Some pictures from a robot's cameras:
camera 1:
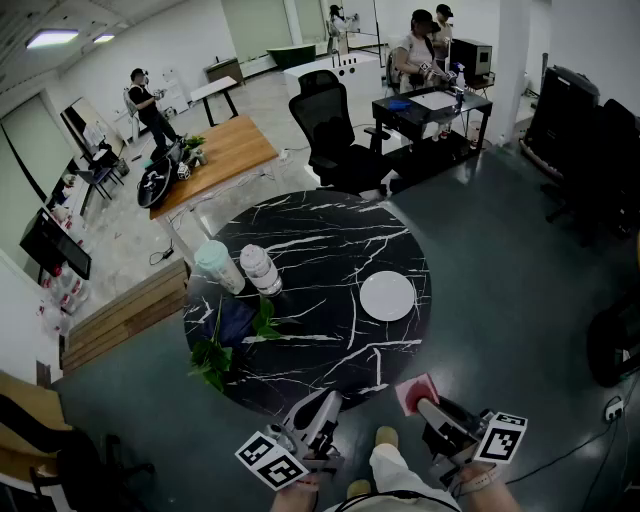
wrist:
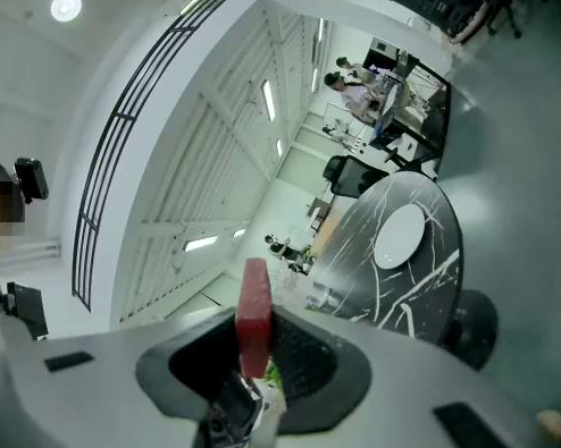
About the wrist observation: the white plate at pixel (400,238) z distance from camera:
0.4 m
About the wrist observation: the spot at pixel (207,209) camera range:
3.3 m
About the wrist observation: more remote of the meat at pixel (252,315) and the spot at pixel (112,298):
the spot at pixel (112,298)
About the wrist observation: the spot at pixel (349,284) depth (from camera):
0.5 m
